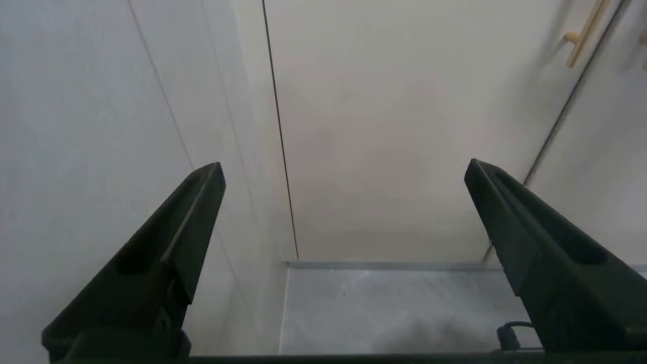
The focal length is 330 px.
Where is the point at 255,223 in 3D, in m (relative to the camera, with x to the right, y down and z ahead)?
(-0.104, 0.059, 0.515)

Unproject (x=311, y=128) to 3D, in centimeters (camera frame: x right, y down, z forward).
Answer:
(-1.6, -9.1, 52.5)

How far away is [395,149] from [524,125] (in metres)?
0.205

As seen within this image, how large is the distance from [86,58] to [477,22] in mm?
425

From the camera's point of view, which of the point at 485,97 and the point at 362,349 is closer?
the point at 485,97

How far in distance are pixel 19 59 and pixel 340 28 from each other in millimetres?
358

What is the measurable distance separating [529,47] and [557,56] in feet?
0.150

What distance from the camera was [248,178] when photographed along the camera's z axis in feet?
1.547

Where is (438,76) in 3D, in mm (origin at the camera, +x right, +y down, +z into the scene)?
(164, -155, 463)

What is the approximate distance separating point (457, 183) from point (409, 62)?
0.261 m

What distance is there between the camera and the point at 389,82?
0.469 m

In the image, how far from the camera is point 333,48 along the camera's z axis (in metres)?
0.437

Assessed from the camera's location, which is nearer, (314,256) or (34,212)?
(34,212)

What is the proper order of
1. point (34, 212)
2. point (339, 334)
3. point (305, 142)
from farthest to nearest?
1. point (339, 334)
2. point (305, 142)
3. point (34, 212)

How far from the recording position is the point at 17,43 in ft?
0.418

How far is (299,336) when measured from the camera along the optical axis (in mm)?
730

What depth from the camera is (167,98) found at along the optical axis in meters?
0.240

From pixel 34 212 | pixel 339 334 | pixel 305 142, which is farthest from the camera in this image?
pixel 339 334

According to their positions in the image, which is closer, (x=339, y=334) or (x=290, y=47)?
(x=290, y=47)

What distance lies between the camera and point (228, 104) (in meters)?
0.380

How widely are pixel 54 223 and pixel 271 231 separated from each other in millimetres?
502

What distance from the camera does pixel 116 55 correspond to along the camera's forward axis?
0.602ft

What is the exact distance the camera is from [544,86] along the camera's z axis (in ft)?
1.548
